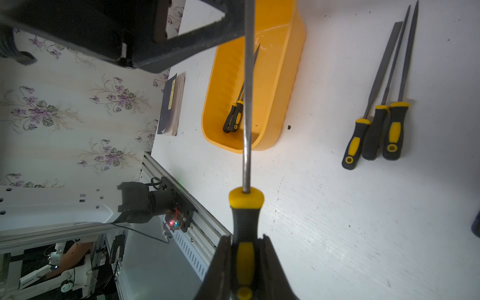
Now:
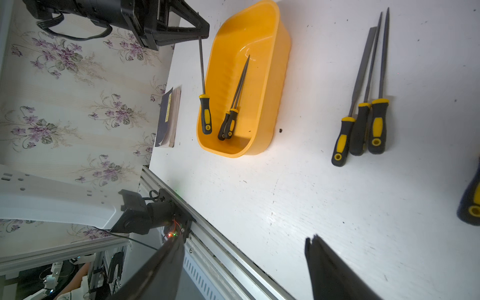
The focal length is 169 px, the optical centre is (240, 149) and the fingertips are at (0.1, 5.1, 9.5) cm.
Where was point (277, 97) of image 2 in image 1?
[288, 92]
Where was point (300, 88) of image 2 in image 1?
[312, 83]
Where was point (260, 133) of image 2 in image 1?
[268, 129]
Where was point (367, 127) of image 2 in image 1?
[383, 131]
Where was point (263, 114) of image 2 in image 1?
[273, 110]
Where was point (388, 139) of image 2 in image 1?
[405, 145]
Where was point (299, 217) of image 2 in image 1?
[304, 216]
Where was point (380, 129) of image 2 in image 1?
[397, 135]
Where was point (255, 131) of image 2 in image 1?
[264, 127]
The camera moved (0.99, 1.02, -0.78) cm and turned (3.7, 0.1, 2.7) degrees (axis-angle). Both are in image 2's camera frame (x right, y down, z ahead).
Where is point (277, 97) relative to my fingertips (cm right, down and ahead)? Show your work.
Match in image 1: (288, 92)
Lens distortion: small
Without the rotation = (288, 92) rotated by (-3.7, -0.1, -2.7) degrees = (284, 102)
Shift in x = 284 - 277 = 7 px, too small to triangulate
Depth ≈ 28.3 cm
Right of the camera ≈ 6.3 cm
Down from the camera ≈ -8.1 cm
Offset = (right, down, depth) - fingertips = (6.3, -8.1, 28.3) - (0.1, 5.1, 9.5) = (6.2, -13.2, 18.8) cm
Between the fingers? no
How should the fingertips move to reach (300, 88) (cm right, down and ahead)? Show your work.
Match in image 1: (312, 83)
Lens distortion: small
Without the rotation = (312, 83) rotated by (-3.7, -0.1, -2.7) degrees = (307, 92)
Shift in x = 307 - 300 = 7 px, too small to triangulate
Depth ≈ 27.6 cm
Right of the camera ≈ 9.8 cm
Down from the camera ≈ -9.3 cm
Offset = (right, down, depth) - fingertips = (9.8, -9.3, 27.6) - (0.1, 5.1, 9.5) = (9.7, -14.4, 18.1) cm
Between the fingers? no
